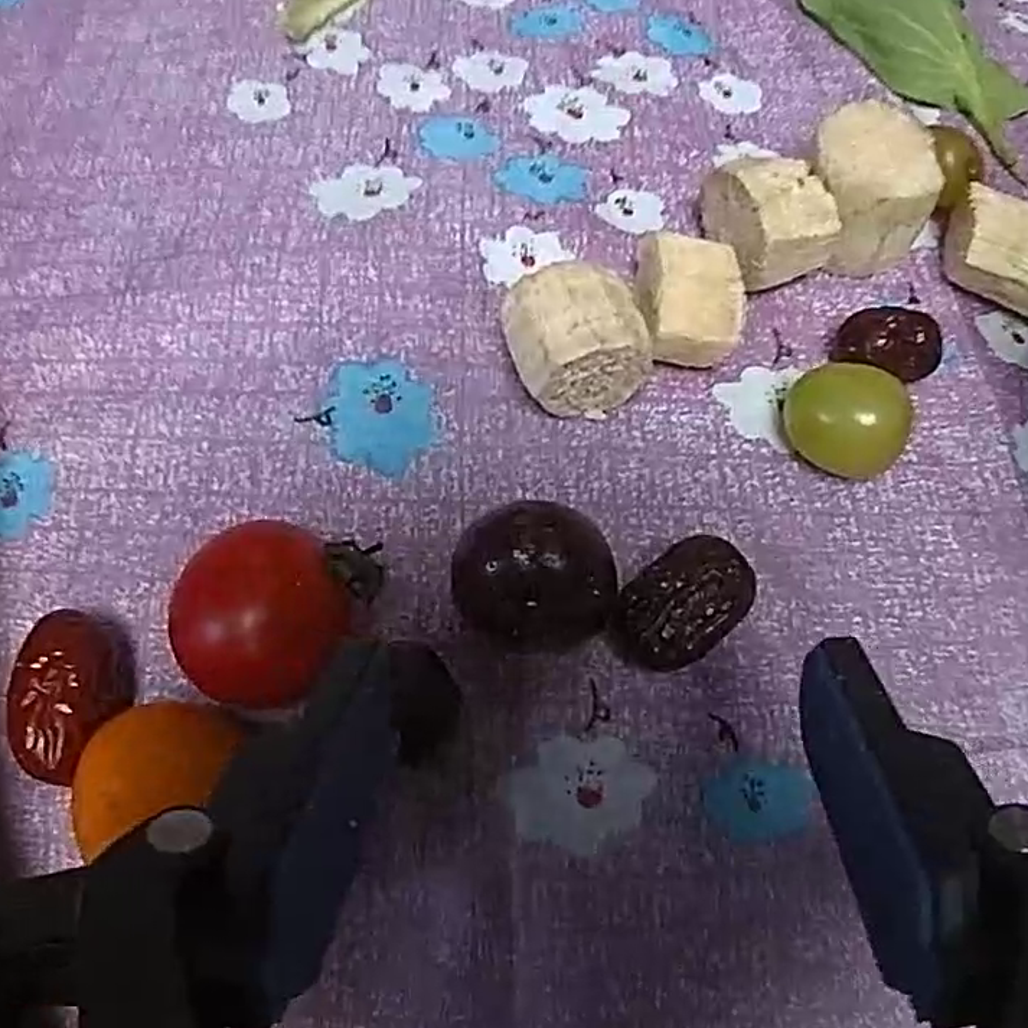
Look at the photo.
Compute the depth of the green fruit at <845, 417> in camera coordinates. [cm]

17.3

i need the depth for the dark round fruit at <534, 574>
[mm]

145

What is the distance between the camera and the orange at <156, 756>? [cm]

11.4

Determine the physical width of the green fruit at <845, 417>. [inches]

1.0

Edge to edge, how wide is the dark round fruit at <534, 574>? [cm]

2.8

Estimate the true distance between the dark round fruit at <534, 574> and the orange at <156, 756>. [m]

0.068

